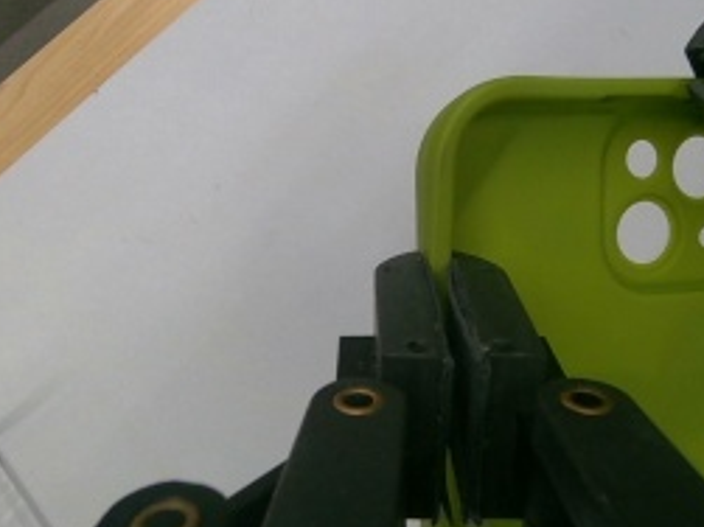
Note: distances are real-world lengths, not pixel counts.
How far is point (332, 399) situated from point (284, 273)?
21.0 cm

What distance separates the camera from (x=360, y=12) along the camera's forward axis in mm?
339

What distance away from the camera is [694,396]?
0.114 m

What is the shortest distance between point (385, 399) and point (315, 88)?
27.6 centimetres

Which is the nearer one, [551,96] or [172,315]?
[551,96]

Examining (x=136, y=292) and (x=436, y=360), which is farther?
(x=136, y=292)

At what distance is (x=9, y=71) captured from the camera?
1.388m

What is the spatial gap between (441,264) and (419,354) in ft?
0.067

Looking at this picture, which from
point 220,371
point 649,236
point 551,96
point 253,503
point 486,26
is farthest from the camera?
point 486,26

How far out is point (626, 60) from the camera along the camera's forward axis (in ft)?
0.938

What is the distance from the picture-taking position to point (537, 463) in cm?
7.0

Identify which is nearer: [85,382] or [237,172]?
[85,382]

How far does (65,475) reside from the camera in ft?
0.855

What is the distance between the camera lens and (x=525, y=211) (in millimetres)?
99

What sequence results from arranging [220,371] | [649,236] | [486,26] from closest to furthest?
[649,236]
[220,371]
[486,26]

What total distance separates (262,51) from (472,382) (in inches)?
12.06

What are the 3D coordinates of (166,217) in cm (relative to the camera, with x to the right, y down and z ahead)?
(-9.2, -2.3, 30.8)

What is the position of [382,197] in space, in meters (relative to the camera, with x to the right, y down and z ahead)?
(0.015, -0.031, 0.284)

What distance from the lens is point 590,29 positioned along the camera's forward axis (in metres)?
0.298

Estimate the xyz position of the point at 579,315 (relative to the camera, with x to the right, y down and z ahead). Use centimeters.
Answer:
(4.0, 0.9, 10.6)

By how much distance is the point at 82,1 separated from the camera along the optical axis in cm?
143.5

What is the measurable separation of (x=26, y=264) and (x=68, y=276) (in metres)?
0.028

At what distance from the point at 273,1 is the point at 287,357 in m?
0.218
